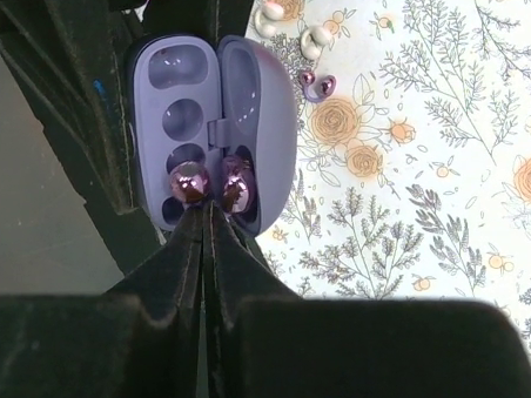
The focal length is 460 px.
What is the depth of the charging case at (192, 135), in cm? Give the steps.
True span ≈ 4.8 cm
Edges: (133, 135), (296, 135)
Apparent span = 296 − 133 = 163 px
Distance from the camera = focal length × true span / apparent span = 460 × 4.8 / 163 = 13.5 cm
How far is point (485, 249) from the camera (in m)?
0.385
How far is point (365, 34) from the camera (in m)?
0.375
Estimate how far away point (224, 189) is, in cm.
14.1
